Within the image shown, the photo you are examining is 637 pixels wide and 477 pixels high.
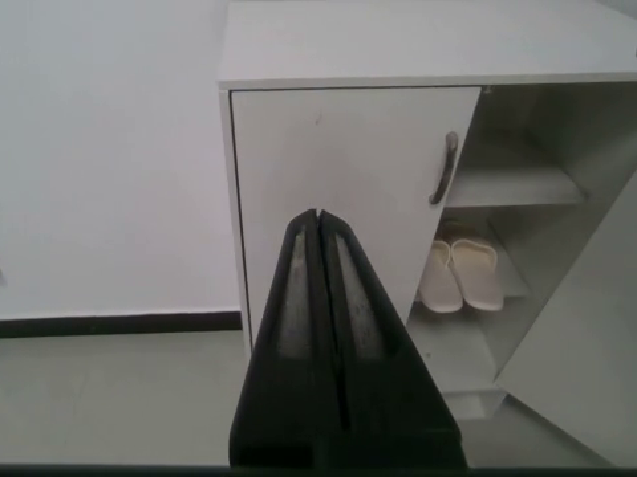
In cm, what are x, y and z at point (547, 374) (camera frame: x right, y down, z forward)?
(40.0, 23.9, 79.3)

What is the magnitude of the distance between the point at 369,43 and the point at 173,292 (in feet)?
2.390

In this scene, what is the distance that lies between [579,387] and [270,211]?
63.0cm

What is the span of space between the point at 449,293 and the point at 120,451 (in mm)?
739

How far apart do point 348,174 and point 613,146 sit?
38.0 centimetres

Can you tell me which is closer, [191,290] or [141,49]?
[141,49]

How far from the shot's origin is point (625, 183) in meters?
0.580

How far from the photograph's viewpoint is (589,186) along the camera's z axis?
2.131 ft

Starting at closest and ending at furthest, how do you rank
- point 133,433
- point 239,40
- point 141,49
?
point 239,40 < point 141,49 < point 133,433

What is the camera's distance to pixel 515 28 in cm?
53.6

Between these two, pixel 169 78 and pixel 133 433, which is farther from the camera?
pixel 133 433

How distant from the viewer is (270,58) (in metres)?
0.425

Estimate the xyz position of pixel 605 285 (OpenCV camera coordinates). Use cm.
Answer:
(40.7, 6.7, 65.0)

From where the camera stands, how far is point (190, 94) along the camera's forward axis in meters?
0.678

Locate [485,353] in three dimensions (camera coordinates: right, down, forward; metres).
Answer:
(0.350, 0.242, 0.946)

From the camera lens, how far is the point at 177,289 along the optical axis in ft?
3.224

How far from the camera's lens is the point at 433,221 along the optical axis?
0.550 m

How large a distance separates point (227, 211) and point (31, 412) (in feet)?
2.108

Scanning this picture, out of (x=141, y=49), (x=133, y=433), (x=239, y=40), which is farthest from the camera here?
(x=133, y=433)

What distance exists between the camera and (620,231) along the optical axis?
1.969 feet

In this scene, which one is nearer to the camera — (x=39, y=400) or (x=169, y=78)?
(x=169, y=78)

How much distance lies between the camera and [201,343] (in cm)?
105.1

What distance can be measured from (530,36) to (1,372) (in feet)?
3.977
